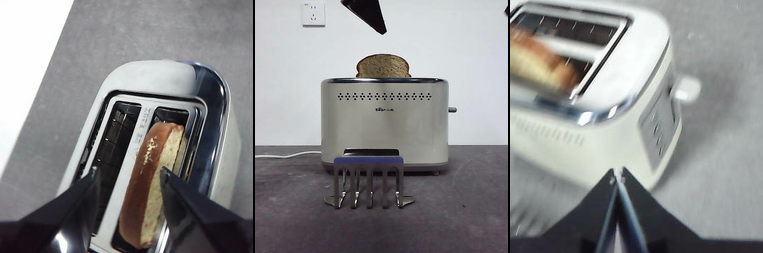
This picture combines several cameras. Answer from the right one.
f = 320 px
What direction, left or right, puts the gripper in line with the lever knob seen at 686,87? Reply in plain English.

That's right.

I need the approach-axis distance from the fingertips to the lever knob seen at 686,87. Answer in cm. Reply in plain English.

Around 20.3 cm forward.

